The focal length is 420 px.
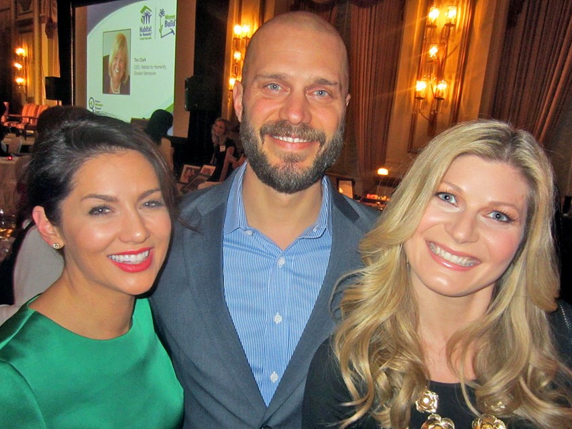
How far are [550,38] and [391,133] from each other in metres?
2.42

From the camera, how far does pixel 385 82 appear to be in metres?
6.75

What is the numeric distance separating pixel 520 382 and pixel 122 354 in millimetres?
1243

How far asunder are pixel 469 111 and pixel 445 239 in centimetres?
515

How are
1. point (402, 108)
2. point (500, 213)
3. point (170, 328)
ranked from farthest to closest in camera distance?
point (402, 108)
point (170, 328)
point (500, 213)

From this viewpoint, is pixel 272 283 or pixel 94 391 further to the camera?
pixel 272 283

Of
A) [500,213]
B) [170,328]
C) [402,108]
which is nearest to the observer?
[500,213]

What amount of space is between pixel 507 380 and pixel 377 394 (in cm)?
40

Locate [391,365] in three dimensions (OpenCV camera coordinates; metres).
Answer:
(0.33, 0.47, 1.31)

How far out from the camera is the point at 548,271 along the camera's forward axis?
132cm

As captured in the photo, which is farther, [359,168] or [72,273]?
[359,168]

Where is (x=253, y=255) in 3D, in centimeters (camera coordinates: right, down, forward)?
(-12, 15, 157)

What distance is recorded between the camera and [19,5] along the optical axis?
419 inches

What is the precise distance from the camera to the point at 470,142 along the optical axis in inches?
49.1

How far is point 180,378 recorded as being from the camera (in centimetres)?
150

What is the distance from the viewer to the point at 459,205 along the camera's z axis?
1243 mm

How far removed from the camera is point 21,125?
10.2 metres

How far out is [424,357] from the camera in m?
1.35

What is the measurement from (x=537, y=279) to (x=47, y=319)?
150 cm

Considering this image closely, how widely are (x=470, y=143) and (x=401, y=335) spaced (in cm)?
65

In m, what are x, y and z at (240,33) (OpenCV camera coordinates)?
(-0.87, -3.46, 8.00)

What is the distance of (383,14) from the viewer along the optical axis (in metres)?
6.59

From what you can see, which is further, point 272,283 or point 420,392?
point 272,283
